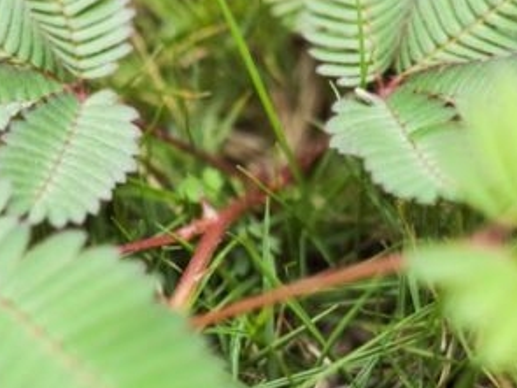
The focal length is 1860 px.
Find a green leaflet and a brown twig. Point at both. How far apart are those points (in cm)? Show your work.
Green leaflet: pixel (100, 374), depth ≈ 22.5 cm
Brown twig: pixel (305, 288), depth ≈ 26.5 cm
Offset in the image plane ≈ 2.8 cm
Depth offset = 26.5 - 22.5 = 4.0 cm
Distance = sqrt(offset in the image plane^2 + depth offset^2) = sqrt(2.8^2 + 4.0^2) = 4.9 cm
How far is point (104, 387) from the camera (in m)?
0.224
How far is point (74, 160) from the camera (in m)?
0.277
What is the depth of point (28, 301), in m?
0.234
